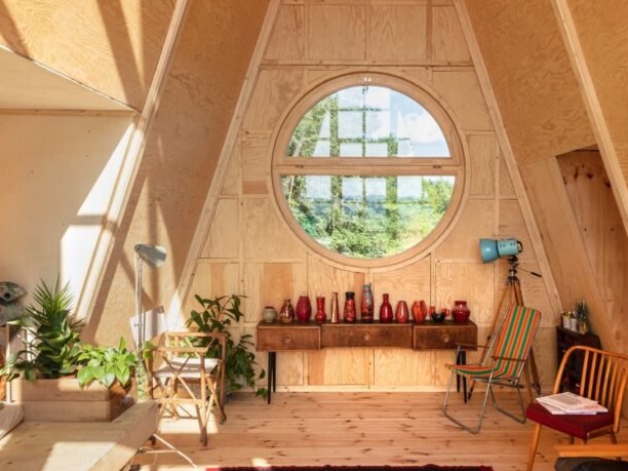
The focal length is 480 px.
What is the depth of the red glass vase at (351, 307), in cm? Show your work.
Endpoints: (350, 291), (350, 323)
Physical span ≈ 31.5 cm
Span in the image = 323 − 291 = 32 px
Depth = focal length × physical span / span in the image = 480 × 31.5 / 32 = 472.5 cm
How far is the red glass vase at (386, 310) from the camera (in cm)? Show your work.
Endpoints: (386, 293), (386, 323)
Physical span ≈ 29.6 cm
Span in the image = 323 − 293 = 30 px
Depth = focal length × physical span / span in the image = 480 × 29.6 / 30 = 473.6 cm
